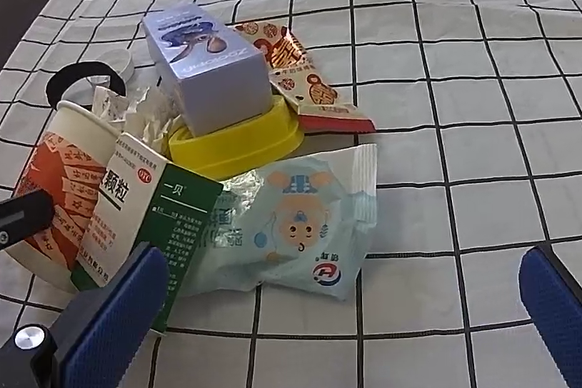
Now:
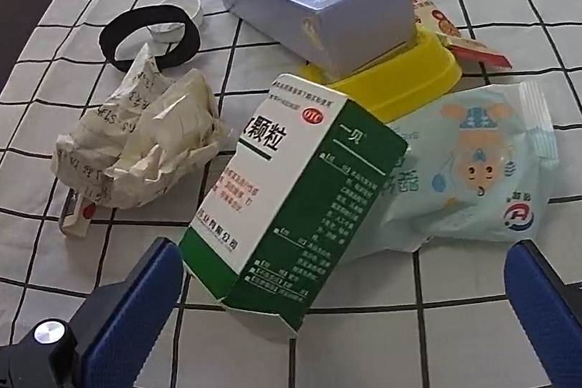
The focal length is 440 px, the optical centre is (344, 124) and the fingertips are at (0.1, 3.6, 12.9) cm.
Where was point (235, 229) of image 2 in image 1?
[105, 265]
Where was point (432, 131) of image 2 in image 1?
[257, 194]
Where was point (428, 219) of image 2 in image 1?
[255, 267]
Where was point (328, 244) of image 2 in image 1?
[167, 280]
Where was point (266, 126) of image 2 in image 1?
[115, 180]
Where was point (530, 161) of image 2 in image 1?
[343, 225]
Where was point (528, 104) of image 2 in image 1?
[357, 170]
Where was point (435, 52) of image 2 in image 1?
[278, 122]
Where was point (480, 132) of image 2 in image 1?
[301, 197]
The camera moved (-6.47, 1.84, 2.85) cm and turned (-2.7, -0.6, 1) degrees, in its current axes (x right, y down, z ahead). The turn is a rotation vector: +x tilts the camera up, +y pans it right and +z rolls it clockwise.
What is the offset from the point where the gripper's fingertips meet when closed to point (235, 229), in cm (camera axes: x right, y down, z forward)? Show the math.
In image 1: (105, 265)
Lens distortion: too large to triangulate
Depth ≈ 13.7 cm
Right of the camera ≈ -3.5 cm
Down from the camera ≈ 3.4 cm
Offset = (right, down, depth) − fingertips = (-3.5, 3.4, 13.7) − (0.1, 3.6, 12.9) = (-3.6, -0.2, 0.8) cm
Would the fingertips close on that exact spot? maybe
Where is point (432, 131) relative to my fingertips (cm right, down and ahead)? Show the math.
In image 1: (257, 194)
Lens distortion: small
Without the rotation = (257, 194) rotated by (2.7, 0.6, -1) degrees = (263, 174)
Shift in x = 263 − 432 = -169 px
Pixels from centre = 263 − 344 = -81 px
Depth = (focal length × move right − pixels from centre × move ahead) / shift = (440 × (-6.47) − (-81) × 2.85) / (-169) = (-2846.8 − (-230.85)) / (-169) = -2615.95 / (-169) = 15.5 cm
Right of the camera = (x − centre x) × depth / focal length = (432 − 344) × 15.5 / 440 = 3.1 cm
Down from the camera = (y − centre y) × depth / focal length = (131 − 124) × 15.5 / 440 = 0.2 cm
Offset = (right, down, depth) − fingertips = (3.1, 0.2, 15.5) − (0.1, 3.6, 12.9) = (3.0, -3.4, 2.6) cm
Would the fingertips close on that exact spot? no
